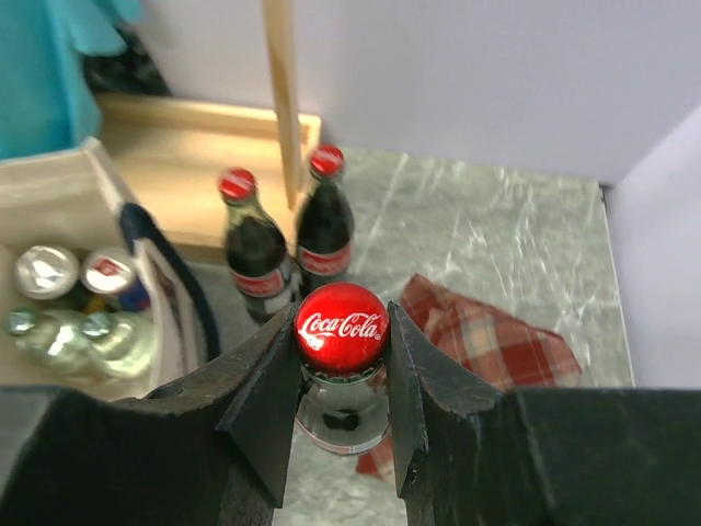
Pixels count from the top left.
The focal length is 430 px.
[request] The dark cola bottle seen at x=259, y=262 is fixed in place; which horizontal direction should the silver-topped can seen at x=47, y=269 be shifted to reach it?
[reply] right
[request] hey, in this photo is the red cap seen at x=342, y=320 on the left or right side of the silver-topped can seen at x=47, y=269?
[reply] right
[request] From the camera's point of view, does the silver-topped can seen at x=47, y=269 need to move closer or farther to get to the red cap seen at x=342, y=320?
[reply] closer
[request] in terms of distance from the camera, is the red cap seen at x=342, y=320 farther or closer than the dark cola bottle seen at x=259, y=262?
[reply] closer
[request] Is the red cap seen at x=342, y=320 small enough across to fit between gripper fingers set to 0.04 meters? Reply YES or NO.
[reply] YES
